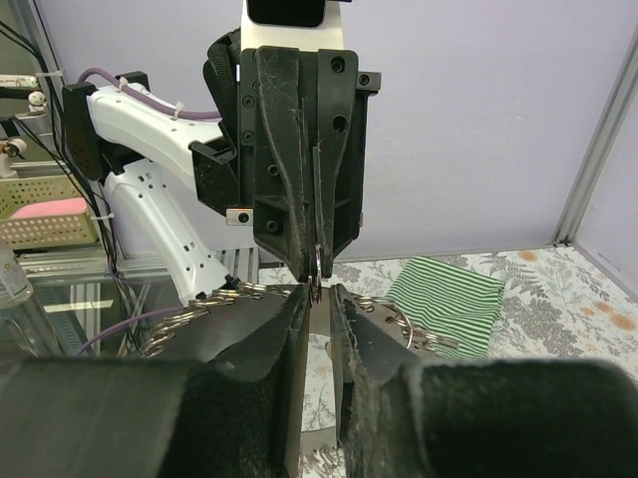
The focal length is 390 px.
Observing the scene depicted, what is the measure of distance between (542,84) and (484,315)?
17.69 inches

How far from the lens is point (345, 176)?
0.708 feet

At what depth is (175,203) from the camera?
509mm

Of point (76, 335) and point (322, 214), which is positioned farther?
point (76, 335)

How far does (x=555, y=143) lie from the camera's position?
80.1 centimetres

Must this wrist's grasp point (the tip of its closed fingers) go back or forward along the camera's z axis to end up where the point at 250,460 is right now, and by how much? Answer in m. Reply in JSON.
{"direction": "back", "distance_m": 0.097}

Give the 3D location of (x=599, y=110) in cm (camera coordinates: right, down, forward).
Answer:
(55.2, -26.6, 76.9)

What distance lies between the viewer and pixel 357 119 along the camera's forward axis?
0.22 metres

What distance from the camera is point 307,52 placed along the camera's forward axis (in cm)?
19.6

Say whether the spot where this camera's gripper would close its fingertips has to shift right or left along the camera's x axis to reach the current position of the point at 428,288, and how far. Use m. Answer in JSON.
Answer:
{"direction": "right", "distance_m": 0.201}

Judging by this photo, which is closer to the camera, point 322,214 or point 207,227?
point 322,214

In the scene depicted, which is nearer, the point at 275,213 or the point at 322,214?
the point at 322,214

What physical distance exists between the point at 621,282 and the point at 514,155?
33.1cm

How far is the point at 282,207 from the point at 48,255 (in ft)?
2.83

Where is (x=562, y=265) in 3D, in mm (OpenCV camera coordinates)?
(509, 46, 820)

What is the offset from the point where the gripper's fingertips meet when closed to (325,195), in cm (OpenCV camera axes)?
(0.2, -3.9, 1.6)

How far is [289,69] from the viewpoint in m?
0.19

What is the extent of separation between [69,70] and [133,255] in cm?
37.0

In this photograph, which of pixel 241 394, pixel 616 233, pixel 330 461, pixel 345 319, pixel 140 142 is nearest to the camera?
pixel 241 394

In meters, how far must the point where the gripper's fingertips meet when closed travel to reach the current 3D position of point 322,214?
0.03

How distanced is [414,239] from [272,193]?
0.73 meters

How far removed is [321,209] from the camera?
0.16 m

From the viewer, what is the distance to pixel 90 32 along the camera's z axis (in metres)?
0.60

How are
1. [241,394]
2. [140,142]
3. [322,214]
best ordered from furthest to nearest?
[140,142] → [322,214] → [241,394]

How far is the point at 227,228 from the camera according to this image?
83.0 centimetres

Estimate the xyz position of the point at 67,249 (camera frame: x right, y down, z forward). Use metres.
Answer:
(-0.568, 0.013, 0.860)

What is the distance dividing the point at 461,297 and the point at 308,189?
619 millimetres
